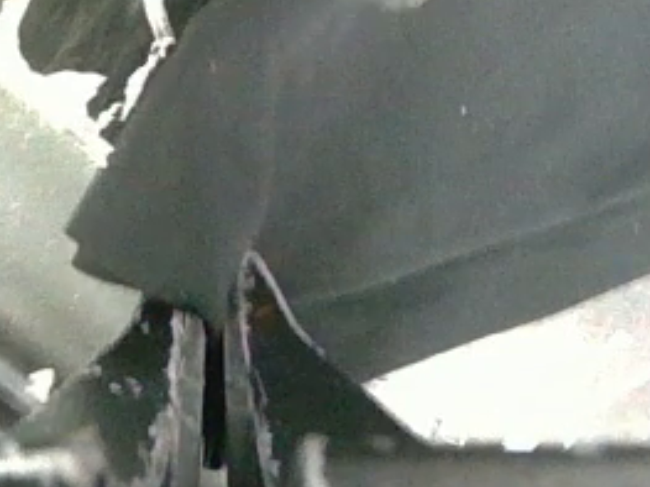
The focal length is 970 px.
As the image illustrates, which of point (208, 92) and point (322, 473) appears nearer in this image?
point (322, 473)

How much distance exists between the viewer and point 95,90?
141 mm

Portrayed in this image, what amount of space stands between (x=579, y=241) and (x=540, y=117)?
23 millimetres

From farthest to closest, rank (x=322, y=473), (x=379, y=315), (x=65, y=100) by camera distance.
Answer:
1. (x=379, y=315)
2. (x=65, y=100)
3. (x=322, y=473)

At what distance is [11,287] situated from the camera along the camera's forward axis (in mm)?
149

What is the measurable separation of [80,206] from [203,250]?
0.071 feet

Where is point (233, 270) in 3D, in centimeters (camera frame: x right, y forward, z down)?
(-1.3, 13.4, 0.4)

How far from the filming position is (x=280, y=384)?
9.4cm

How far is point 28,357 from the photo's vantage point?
156 mm

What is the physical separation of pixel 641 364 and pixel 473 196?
4.6 cm

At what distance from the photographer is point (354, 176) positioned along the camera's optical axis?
6.16 inches

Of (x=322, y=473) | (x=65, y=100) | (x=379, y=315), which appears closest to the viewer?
(x=322, y=473)

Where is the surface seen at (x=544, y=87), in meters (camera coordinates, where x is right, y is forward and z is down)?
(0.035, 0.160, -0.026)

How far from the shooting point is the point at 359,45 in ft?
0.495

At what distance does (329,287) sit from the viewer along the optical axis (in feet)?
0.527

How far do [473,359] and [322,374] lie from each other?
0.256 feet

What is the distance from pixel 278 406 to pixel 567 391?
0.330ft

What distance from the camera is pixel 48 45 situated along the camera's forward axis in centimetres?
13.8

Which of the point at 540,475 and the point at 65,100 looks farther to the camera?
the point at 65,100

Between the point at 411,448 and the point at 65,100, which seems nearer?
the point at 411,448

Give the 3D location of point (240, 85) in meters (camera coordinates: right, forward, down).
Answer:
(-0.013, 0.145, -0.024)

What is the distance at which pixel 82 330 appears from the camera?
15.5cm
